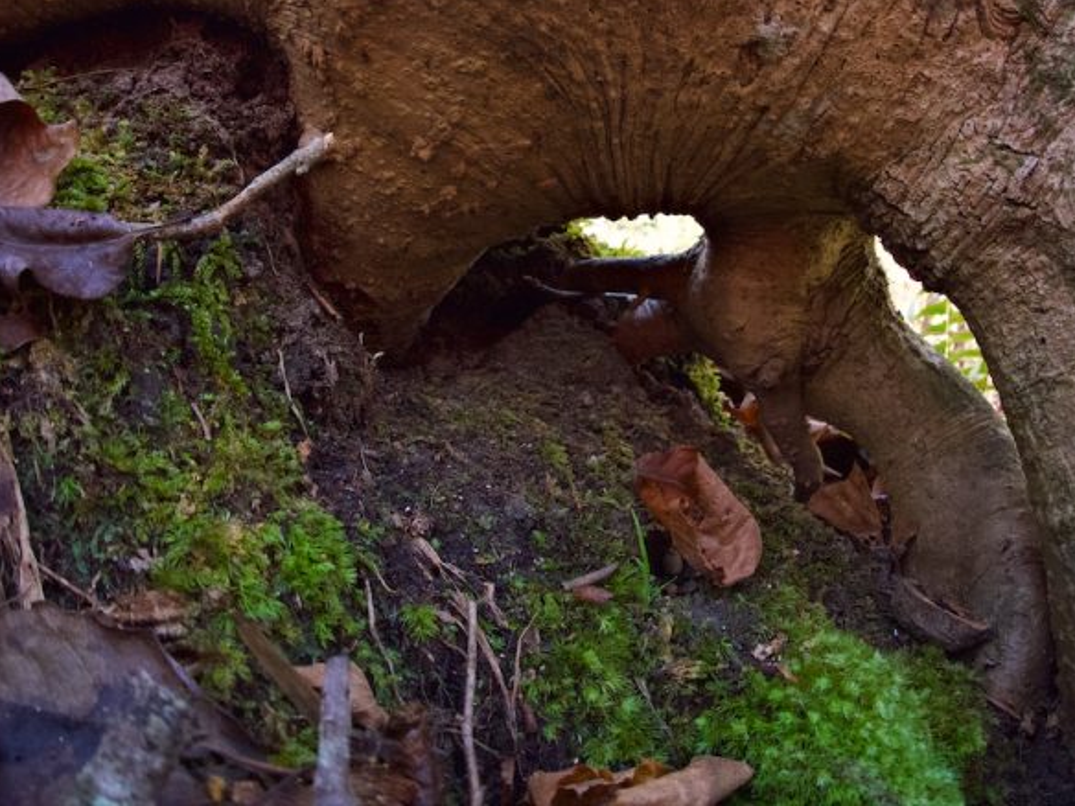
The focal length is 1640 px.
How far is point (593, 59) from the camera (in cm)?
74.6
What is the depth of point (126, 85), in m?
0.804
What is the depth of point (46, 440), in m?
0.601
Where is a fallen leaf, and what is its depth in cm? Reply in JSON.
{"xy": [67, 698], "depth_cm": 50.7}
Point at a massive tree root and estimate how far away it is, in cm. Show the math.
Location: (864, 389)
Endpoints: (702, 241), (1048, 683)
Apparent size = sqrt((1048 - 702)^2 + (683 - 241)^2) = 561 px
Actual size: about 30.2 cm
Distance = focal length * actual size / apparent size = 1640 * 30.2 / 561 = 88.3 cm
